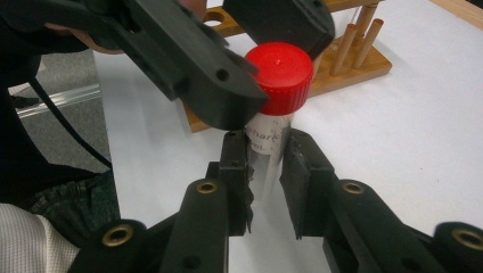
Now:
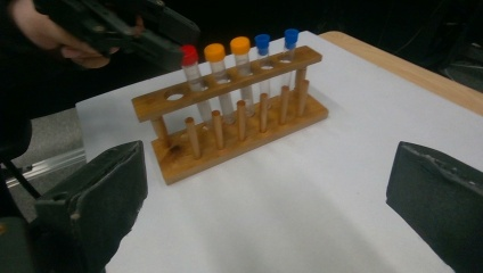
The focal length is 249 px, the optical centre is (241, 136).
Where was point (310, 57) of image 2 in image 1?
out of view
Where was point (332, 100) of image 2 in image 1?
[394, 53]
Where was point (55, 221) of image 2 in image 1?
on the gripper
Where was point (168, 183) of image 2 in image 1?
[193, 131]
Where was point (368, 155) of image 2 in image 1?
[436, 124]
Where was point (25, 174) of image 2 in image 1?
[42, 105]
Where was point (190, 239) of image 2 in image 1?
hidden
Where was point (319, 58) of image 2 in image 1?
out of view
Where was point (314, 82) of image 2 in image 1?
hidden
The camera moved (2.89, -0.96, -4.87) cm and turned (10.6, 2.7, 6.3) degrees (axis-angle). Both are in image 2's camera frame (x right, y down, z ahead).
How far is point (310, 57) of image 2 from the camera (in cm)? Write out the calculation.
Match in image 1: out of view, so can't triangulate
Depth ~ 32.0 cm
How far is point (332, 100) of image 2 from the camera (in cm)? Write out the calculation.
Match in image 1: (394, 53)
Lens distortion: small
Without the rotation = (394, 53) rotated by (-10.6, -2.7, -6.3) degrees = (365, 89)
Disparity in x = 365 - 332 = 33 px
Pixels from centre = 365 - 241 = 124 px
Depth = (focal length * move right - pixels from centre * move ahead) / disparity = (249 * 2.89 - 124 * (-4.87)) / 33 = (719.61 - (-603.88)) / 33 = 1323.49 / 33 = 40.1 cm
